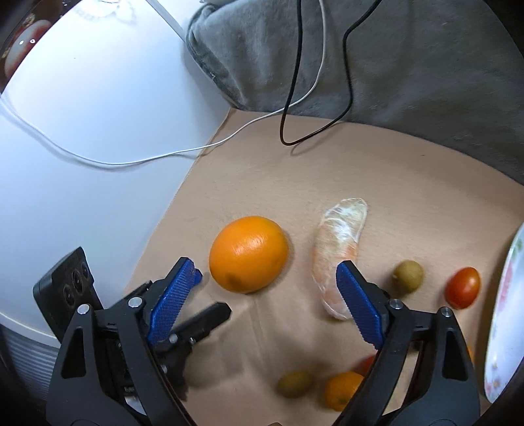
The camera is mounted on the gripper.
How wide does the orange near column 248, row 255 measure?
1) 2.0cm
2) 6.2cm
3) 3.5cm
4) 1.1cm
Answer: 2)
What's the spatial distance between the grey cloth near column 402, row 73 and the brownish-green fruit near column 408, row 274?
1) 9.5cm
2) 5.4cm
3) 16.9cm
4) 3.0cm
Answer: 3)
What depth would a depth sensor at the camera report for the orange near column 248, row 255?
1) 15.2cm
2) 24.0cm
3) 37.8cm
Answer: 1)
